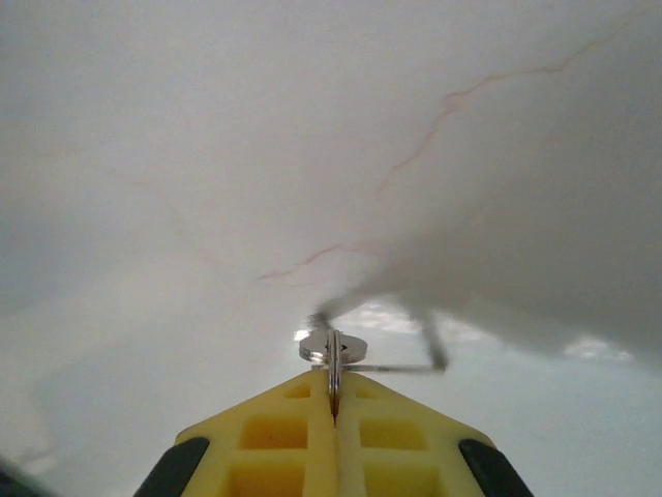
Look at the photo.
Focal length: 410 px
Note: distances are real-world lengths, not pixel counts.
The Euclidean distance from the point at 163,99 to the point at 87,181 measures 6.7 centimeters.
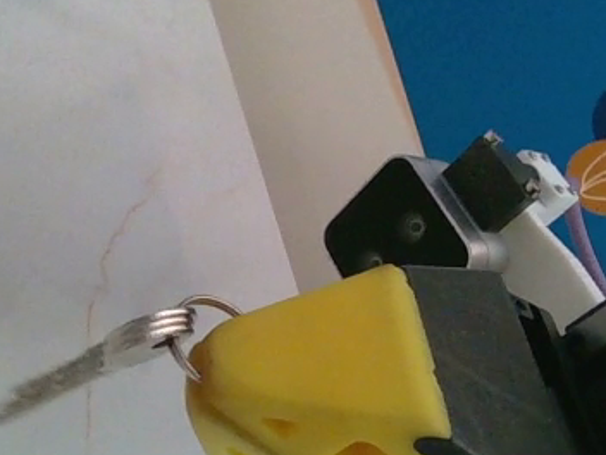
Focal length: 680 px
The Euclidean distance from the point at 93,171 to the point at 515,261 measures 20.1 centimeters.
